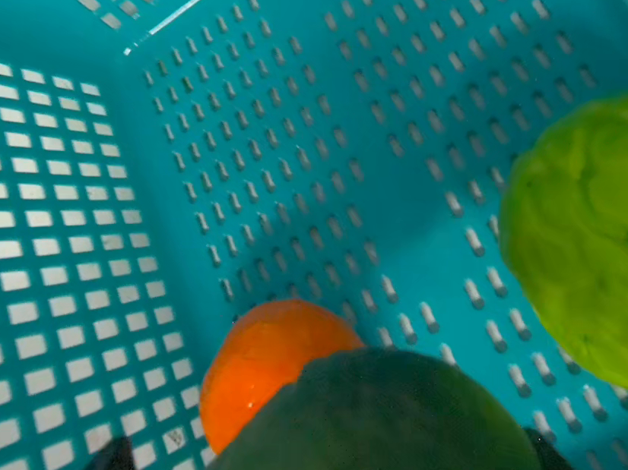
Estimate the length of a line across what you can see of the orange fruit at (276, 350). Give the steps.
Actual size: about 4.9 cm
Edges: (200, 408), (329, 311)
Size in pixels = sqrt((329 - 200)^2 + (408 - 311)^2) = 161 px
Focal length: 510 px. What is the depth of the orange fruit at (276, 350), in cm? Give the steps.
Distance = focal length * actual size / size in pixels = 510 * 4.9 / 161 = 15.5 cm
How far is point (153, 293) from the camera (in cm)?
20.9
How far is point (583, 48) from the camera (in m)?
0.187
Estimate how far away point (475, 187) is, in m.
0.193
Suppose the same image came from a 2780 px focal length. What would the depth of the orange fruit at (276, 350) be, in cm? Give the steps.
Distance = focal length * actual size / size in pixels = 2780 * 4.9 / 161 = 84.6 cm
